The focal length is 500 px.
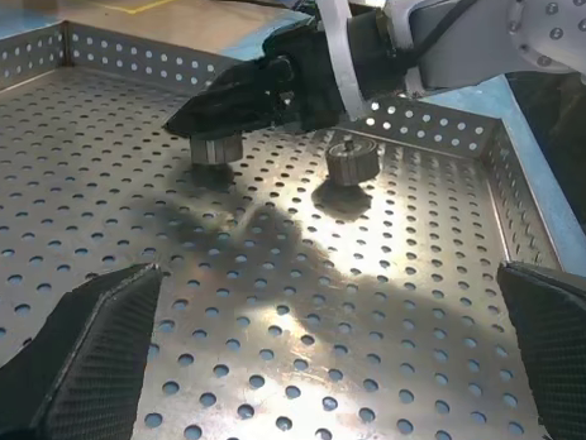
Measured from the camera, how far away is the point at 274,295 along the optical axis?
230 mm

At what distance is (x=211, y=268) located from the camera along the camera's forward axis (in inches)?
9.49

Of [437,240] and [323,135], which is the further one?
[323,135]

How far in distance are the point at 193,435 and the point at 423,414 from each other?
0.084m

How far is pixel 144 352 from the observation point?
9.1 cm

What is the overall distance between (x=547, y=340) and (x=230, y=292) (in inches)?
6.30

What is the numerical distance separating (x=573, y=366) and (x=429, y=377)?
12.8 centimetres

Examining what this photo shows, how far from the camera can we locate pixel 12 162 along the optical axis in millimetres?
298

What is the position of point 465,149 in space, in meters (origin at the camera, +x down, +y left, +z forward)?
(-0.059, -0.144, 0.420)

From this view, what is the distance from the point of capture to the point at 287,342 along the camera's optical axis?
206mm

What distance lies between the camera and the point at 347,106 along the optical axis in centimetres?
29.6

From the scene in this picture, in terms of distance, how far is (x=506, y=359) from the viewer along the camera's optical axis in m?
0.215

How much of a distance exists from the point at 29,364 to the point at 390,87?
0.270m

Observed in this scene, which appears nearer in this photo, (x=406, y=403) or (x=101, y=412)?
(x=101, y=412)

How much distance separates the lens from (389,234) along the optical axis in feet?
0.967

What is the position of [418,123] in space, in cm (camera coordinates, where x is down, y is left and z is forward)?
(-8.2, -10.6, 42.3)

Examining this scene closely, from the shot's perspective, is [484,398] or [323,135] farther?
[323,135]

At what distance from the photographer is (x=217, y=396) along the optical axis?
0.178m

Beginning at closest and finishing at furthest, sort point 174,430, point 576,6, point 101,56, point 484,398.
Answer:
point 174,430 → point 484,398 → point 576,6 → point 101,56

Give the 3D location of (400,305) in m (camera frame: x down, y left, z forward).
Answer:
(0.041, -0.051, 0.236)

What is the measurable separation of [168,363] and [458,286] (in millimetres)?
151

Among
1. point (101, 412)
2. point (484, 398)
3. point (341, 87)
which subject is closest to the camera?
point (101, 412)

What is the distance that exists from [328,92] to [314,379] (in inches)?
6.83
